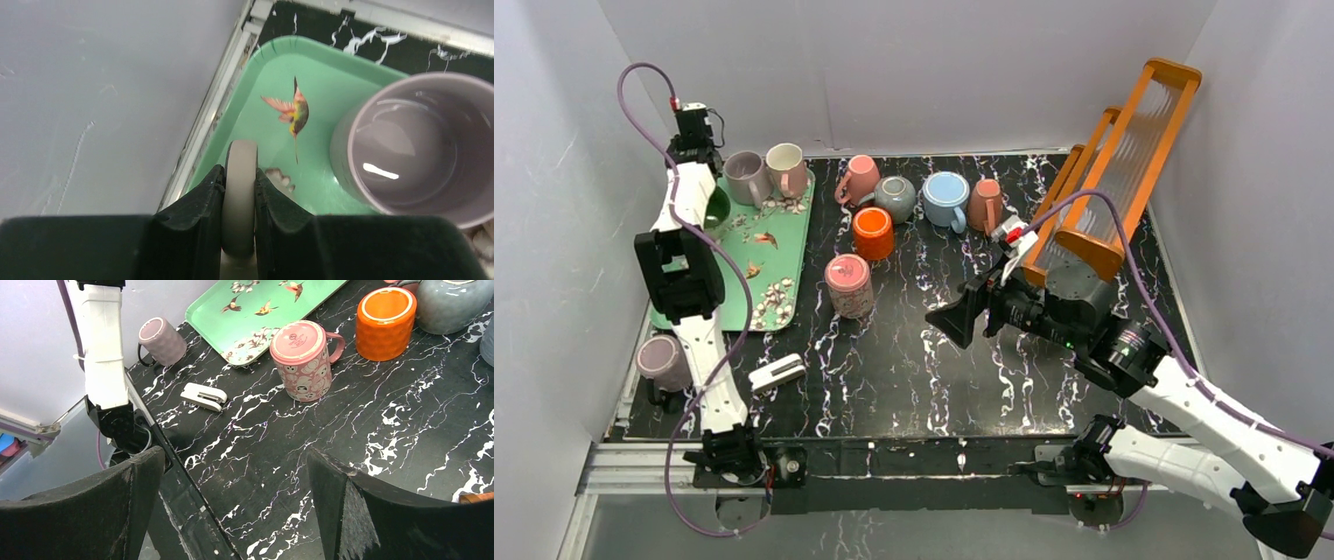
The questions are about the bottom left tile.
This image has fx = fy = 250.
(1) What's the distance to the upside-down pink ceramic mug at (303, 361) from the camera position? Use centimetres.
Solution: Approximately 36.6 centimetres.
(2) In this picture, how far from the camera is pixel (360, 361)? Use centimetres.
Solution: Approximately 45.7 centimetres.
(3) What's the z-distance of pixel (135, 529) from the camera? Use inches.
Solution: Approximately 4.4 inches.
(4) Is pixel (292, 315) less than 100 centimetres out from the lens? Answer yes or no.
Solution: Yes.
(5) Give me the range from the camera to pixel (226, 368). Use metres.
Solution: Approximately 0.569 metres.
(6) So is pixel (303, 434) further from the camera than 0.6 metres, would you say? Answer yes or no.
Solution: No.
